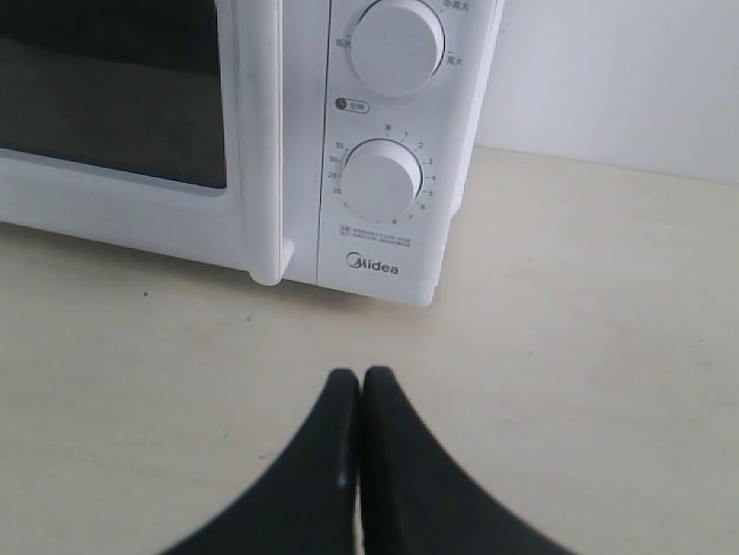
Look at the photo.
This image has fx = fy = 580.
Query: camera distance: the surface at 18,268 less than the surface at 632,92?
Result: Yes.
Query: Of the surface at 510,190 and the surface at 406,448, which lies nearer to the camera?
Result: The surface at 406,448.
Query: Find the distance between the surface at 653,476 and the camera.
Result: 0.330 metres.
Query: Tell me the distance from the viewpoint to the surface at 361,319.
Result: 0.414 metres.
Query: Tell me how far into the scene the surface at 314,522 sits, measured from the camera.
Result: 0.067 metres.
